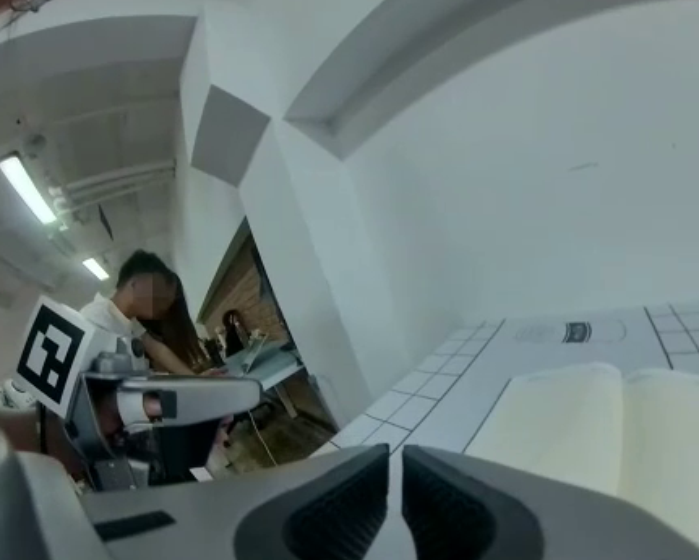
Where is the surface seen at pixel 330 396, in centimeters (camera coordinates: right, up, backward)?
(-8.5, -43.8, -86.6)

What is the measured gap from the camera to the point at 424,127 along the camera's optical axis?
52.7 cm

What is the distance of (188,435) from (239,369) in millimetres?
1058

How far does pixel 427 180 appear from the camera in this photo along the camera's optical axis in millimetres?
560

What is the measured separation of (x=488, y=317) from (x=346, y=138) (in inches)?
25.57

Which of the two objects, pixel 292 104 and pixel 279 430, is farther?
pixel 279 430

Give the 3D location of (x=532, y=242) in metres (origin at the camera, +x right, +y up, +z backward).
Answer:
(0.361, 0.089, -0.410)

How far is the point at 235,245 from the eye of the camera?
1.49 meters

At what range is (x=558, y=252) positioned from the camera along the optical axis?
1.225 ft

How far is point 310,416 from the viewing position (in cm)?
173.3

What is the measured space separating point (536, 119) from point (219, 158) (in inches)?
36.71

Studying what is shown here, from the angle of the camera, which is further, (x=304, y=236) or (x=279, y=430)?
(x=279, y=430)

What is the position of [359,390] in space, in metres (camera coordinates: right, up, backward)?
(0.022, -0.328, -0.683)

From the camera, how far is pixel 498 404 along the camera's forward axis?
0.782 feet

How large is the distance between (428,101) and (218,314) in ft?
10.44

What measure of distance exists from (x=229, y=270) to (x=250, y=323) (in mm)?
469

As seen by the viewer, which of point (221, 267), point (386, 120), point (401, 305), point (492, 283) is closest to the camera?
point (492, 283)

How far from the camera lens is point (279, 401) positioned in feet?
7.20

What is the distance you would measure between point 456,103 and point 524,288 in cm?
43.0

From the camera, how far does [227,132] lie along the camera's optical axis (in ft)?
2.35

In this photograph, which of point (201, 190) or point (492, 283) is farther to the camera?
point (201, 190)

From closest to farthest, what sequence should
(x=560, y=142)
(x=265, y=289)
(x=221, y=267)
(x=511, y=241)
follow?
(x=560, y=142) < (x=511, y=241) < (x=265, y=289) < (x=221, y=267)

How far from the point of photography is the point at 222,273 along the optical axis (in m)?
2.01
